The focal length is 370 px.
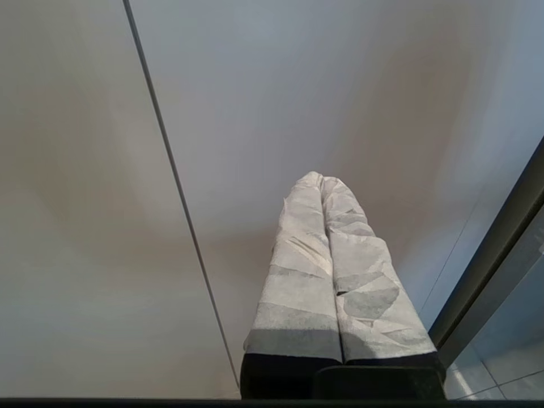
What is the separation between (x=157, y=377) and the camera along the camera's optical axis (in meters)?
0.76

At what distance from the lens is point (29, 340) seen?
56.1 cm

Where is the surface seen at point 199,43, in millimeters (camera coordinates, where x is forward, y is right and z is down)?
(326, -63, -140)

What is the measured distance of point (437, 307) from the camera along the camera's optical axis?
0.91m

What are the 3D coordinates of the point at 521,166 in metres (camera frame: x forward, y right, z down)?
(0.582, 0.407, -0.062)

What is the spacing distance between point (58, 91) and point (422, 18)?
0.35 meters

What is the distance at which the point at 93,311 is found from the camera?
21.79 inches

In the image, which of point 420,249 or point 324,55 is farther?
point 420,249

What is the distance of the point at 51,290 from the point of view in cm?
49.9

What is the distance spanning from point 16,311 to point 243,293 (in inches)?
12.61

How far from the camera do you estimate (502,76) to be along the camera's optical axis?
44.3 cm

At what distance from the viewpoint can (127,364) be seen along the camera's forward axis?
0.69 meters

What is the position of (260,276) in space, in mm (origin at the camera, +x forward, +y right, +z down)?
(598, -18, 117)

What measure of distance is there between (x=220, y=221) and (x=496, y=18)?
1.294ft

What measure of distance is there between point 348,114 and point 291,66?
0.10 m

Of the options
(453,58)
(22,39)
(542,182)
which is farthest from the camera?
(542,182)

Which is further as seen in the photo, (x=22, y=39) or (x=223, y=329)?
(x=223, y=329)

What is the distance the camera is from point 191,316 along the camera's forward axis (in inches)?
24.79

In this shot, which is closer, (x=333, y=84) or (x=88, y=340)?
(x=333, y=84)

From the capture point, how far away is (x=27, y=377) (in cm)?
63.3

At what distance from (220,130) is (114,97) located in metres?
0.10

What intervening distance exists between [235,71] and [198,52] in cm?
3.8

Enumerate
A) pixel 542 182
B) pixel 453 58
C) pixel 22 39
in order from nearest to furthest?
1. pixel 22 39
2. pixel 453 58
3. pixel 542 182
